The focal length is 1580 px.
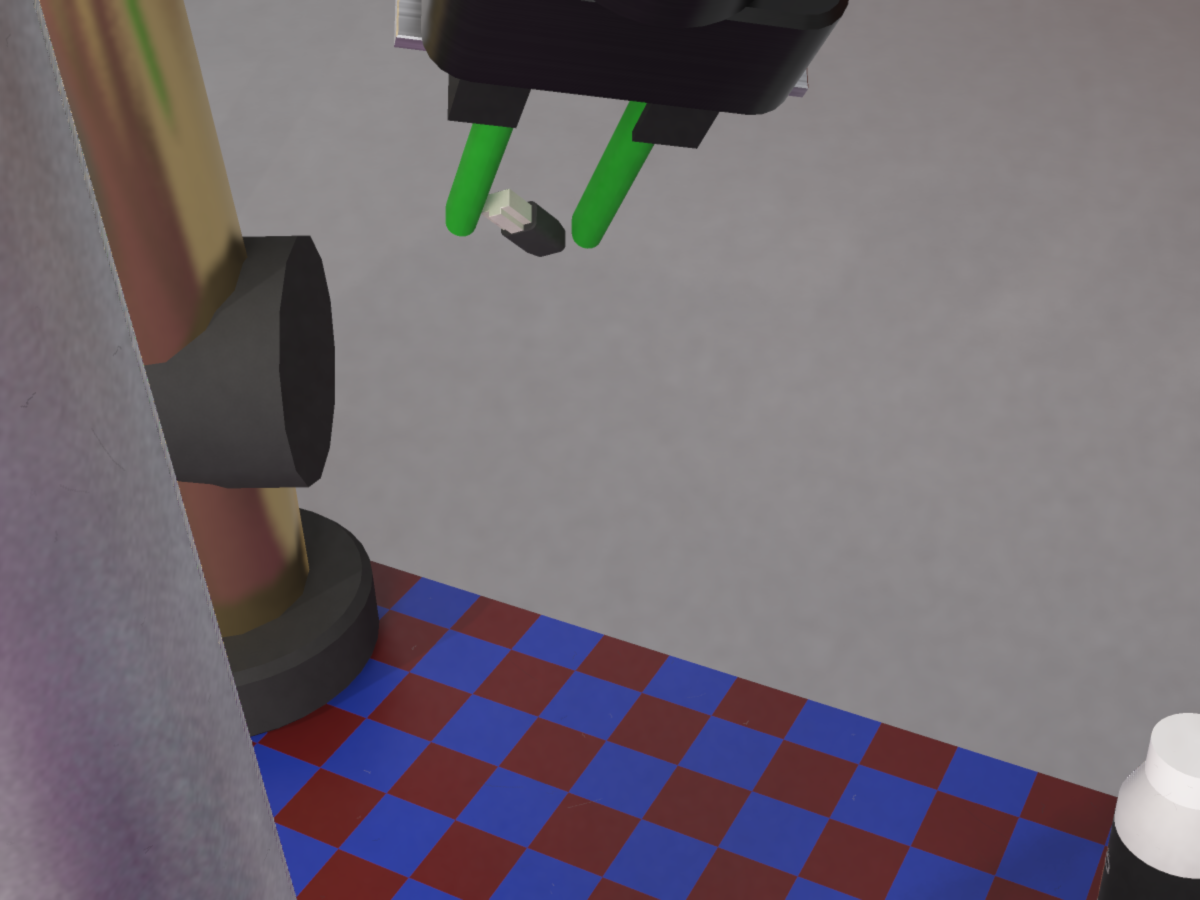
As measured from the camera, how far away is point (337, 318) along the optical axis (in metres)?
2.451

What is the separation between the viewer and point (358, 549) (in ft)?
2.274

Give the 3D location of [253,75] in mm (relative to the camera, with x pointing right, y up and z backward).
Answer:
(-745, 805, -3393)

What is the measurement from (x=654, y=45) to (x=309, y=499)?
1.683 metres

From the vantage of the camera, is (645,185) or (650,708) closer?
(650,708)

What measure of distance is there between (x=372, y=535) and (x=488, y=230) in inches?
34.78

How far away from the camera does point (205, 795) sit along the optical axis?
12.5cm

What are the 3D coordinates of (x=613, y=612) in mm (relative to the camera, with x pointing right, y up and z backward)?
(16, -188, -1825)

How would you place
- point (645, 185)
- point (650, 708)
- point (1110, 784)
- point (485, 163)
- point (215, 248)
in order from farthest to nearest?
point (645, 185)
point (1110, 784)
point (650, 708)
point (215, 248)
point (485, 163)

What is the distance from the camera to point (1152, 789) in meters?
0.501

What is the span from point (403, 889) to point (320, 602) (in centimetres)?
13.7

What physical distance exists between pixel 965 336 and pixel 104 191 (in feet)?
6.425

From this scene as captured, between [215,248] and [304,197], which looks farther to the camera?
[304,197]

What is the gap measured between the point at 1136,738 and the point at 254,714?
1.222m

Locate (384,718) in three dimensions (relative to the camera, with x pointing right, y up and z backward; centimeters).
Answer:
(-8.9, -11.1, -65.2)

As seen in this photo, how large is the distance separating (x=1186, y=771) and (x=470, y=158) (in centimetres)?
29.4

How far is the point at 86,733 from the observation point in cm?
10.8

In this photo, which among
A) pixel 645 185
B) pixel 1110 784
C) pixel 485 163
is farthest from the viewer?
pixel 645 185

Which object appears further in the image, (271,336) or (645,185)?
(645,185)

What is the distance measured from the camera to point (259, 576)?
63.9cm

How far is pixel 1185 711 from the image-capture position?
1.656 m

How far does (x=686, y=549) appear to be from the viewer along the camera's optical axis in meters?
1.921

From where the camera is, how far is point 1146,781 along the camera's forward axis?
50.4 cm
